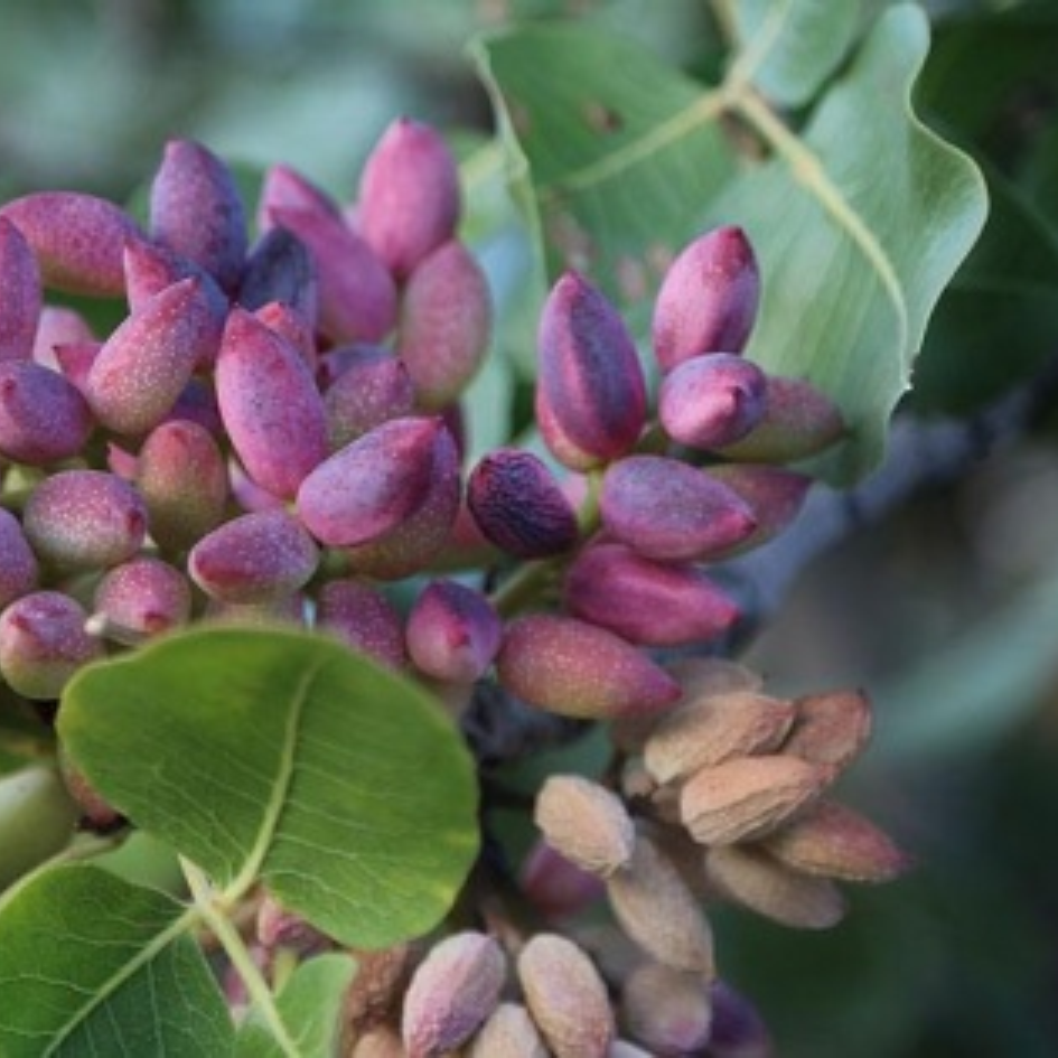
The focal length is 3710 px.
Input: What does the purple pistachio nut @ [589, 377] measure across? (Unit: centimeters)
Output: approximately 1.1 cm
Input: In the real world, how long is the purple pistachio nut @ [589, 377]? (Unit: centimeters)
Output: approximately 2.1 cm
